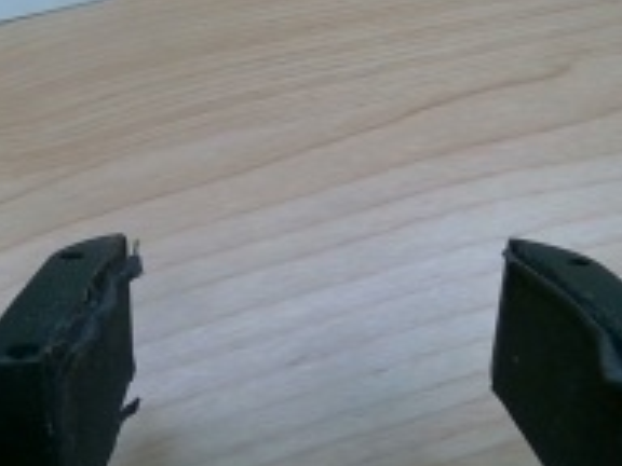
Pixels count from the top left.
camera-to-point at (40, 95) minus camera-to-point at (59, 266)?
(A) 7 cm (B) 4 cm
A
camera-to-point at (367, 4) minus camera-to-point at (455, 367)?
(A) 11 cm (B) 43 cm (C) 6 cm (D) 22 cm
C
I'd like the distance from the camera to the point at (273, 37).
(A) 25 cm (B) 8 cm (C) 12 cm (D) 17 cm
D
